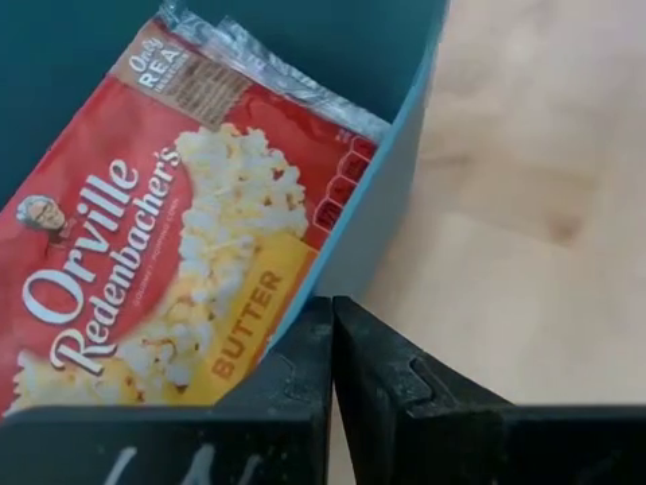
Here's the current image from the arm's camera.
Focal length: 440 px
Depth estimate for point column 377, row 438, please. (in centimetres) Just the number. 6.9
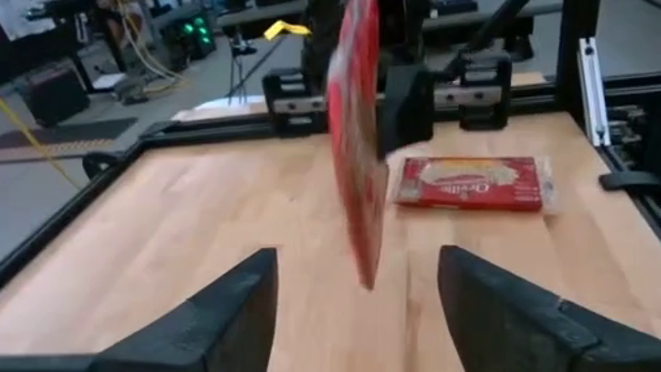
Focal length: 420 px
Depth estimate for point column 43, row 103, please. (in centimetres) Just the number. 386.4
